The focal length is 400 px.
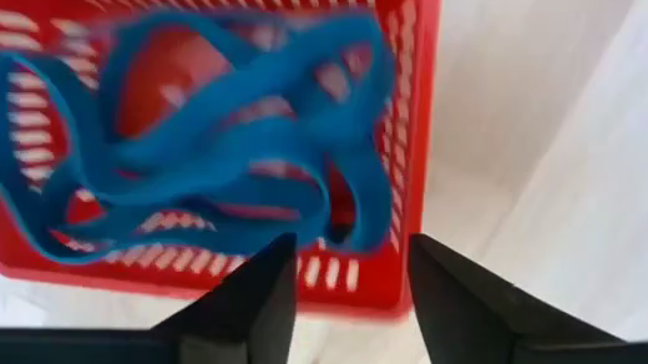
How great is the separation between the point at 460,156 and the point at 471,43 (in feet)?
0.142

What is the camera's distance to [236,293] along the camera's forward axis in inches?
2.74

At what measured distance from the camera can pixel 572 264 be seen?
166mm

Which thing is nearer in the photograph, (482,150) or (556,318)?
(556,318)

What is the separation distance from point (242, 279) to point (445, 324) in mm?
42

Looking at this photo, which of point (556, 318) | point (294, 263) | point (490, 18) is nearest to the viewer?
point (556, 318)

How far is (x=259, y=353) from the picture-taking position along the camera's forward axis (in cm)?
6.3

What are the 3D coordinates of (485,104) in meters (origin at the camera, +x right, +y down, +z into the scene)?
(0.062, -0.030, 0.157)

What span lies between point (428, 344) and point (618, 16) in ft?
0.443

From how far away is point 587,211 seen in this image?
0.528 feet

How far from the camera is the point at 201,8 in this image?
0.158m

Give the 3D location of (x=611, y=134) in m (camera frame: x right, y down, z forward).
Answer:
(0.108, -0.018, 0.153)

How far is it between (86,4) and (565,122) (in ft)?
0.641

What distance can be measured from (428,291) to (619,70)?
120mm

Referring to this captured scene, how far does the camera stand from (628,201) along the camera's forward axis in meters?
0.158

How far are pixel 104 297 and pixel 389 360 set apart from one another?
14.2 centimetres

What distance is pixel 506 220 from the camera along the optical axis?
6.53 inches

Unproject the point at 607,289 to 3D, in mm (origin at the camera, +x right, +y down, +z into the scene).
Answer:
(116, 44, 167)

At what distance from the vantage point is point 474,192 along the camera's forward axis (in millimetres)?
165

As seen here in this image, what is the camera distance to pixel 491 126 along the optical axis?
158mm

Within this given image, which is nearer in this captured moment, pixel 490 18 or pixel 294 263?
pixel 294 263

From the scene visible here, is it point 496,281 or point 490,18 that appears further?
point 490,18

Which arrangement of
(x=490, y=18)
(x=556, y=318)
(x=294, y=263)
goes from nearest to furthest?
(x=556, y=318) → (x=294, y=263) → (x=490, y=18)
